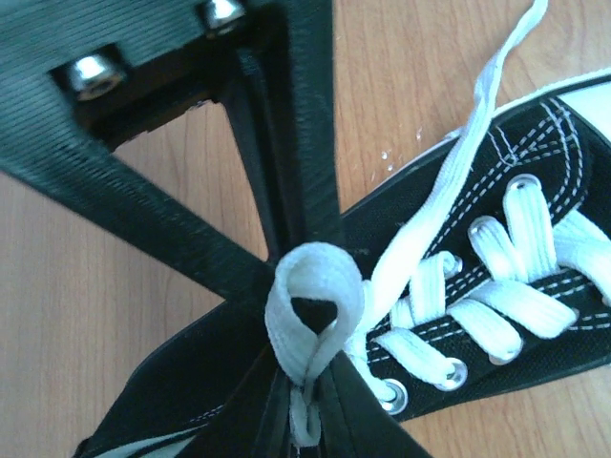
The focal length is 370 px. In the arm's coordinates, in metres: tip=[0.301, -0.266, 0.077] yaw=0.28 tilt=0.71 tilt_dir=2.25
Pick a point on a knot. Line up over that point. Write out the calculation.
Knot: at (317, 271)
Where the gripper would land: (304, 365)
Gap right in the image ≈ 0.009 m
Gap up in the image ≈ 0.021 m
Image right, in the arm's axes = (cos(yaw), sin(yaw)) = (cos(0.28), sin(0.28)) = (0.961, 0.276)
Image up, in the arm's axes = (-sin(yaw), cos(yaw)) = (-0.276, 0.961)
Move = gap right × image right + gap up × image up = 0.009 × (0.961, 0.276) + 0.021 × (-0.276, 0.961) = (0.003, 0.023) m
Target = tip + move = (0.301, -0.266) + (0.003, 0.023) = (0.304, -0.243) m
Length of the move = √(0.003² + 0.023²) = 0.023 m
Lined up already (within 0.02 m)? 0.023 ≥ 0.02, so no
